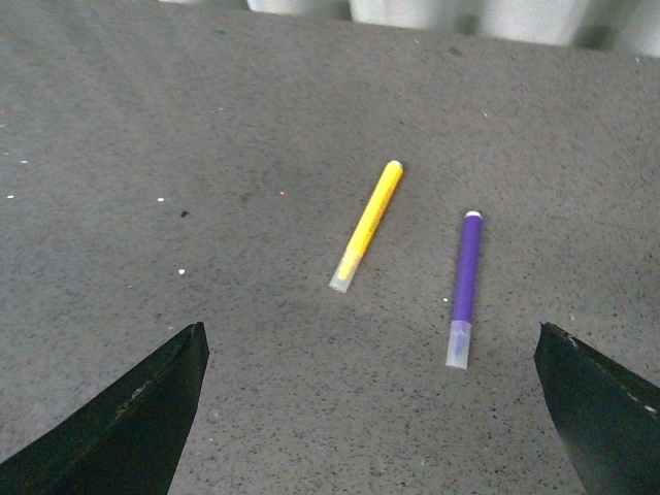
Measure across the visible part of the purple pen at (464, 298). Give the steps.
Real size ≈ 12.9 cm
Edge pixels: (456, 366), (475, 212)
Size in the image = √((475 − 456)² + (366 − 212)²) = 155 px
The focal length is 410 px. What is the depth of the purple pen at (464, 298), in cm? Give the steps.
Distance = focal length × real size / size in the image = 410 × 12.9 / 155 = 34.1 cm
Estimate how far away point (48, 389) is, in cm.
36.0
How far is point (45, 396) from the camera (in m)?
0.358
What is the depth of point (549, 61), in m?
0.413
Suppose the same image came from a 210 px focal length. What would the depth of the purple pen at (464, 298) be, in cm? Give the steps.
Distance = focal length × real size / size in the image = 210 × 12.9 / 155 = 17.5 cm
